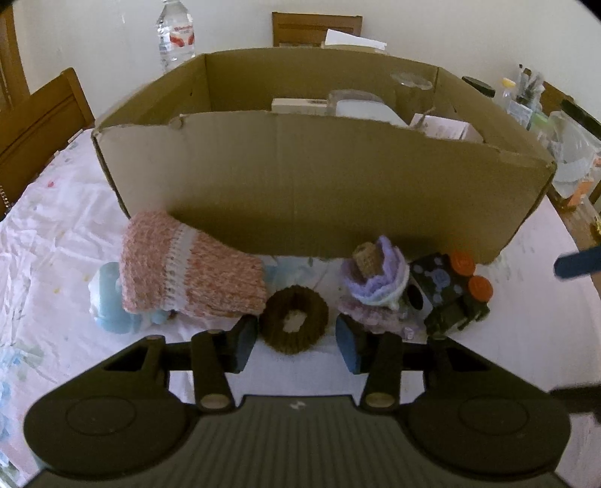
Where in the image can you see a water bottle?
(175, 36)

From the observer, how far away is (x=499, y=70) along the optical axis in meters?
0.90

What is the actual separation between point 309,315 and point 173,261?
0.08 m

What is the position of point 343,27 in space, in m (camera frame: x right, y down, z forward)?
(0.193, -0.950, 0.888)

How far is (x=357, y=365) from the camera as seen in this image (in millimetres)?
104

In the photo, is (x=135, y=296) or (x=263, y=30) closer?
(x=135, y=296)

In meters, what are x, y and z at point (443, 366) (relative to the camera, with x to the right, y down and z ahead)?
(0.043, 0.033, 0.069)

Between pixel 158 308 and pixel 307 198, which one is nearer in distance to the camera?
pixel 158 308

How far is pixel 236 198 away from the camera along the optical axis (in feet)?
0.51

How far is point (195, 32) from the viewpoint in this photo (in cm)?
92.8

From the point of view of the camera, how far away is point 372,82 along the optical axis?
27.7 cm

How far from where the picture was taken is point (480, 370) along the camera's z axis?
0.07m

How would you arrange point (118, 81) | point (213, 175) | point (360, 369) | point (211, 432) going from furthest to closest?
1. point (118, 81)
2. point (213, 175)
3. point (360, 369)
4. point (211, 432)

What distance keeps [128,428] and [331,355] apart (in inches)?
4.95

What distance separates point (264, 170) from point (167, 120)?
139mm

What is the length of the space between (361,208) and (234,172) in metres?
0.07

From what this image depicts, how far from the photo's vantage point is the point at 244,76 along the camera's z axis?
27.8cm

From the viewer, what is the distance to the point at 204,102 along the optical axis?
0.932ft

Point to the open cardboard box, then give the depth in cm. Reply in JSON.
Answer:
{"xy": [319, 180], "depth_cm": 14.0}

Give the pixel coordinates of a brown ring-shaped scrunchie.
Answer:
(294,324)
